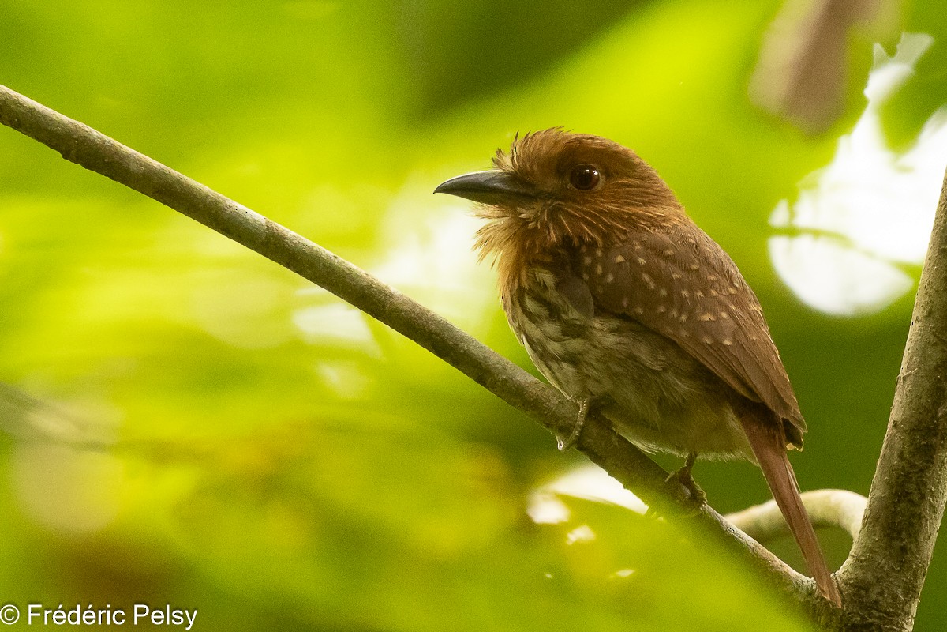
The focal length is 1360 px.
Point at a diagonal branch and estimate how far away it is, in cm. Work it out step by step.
Location: (392, 313)
Opposite edges: (0, 85), (824, 608)
Size in pixels = √((824 - 0)² + (608 - 85)²) = 976 px
Actual size ≈ 25.0 cm
Distance = focal length × actual size / size in pixels = 1360 × 25.0 / 976 = 34.8 cm
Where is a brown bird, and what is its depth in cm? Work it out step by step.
Location: (639, 310)
Opposite edges: (499, 151), (840, 602)
Size in pixels = √((840 - 499)² + (602 - 151)²) = 565 px
Actual size ≈ 16.8 cm
Distance = focal length × actual size / size in pixels = 1360 × 16.8 / 565 = 40.4 cm
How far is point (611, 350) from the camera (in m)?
0.40
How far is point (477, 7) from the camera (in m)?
0.43
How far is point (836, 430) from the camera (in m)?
0.45
